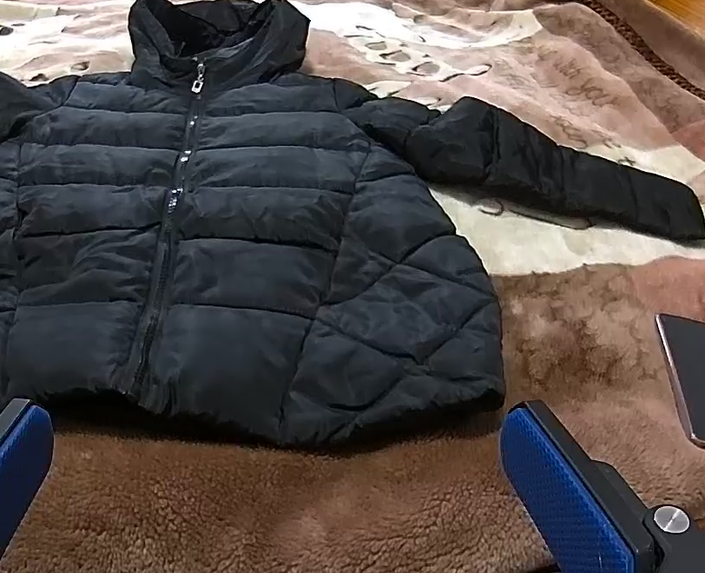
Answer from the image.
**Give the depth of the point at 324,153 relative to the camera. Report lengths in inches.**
21.5 in

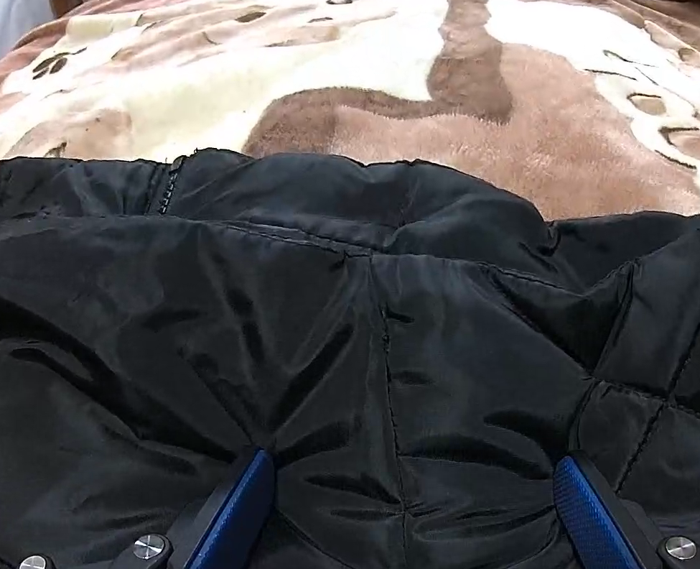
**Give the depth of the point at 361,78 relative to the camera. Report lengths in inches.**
12.9 in

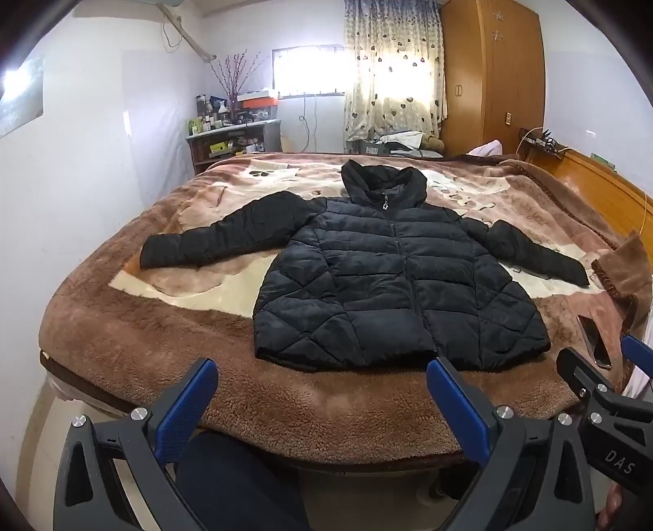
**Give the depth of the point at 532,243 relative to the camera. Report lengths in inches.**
20.8 in

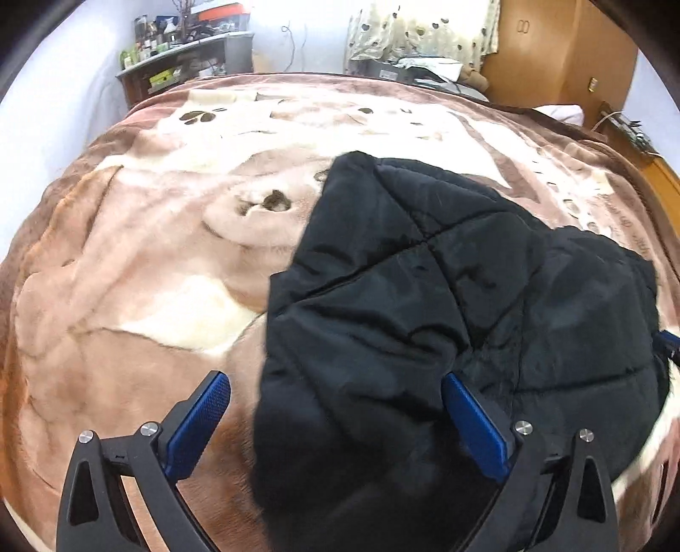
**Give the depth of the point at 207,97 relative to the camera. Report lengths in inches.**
18.1 in

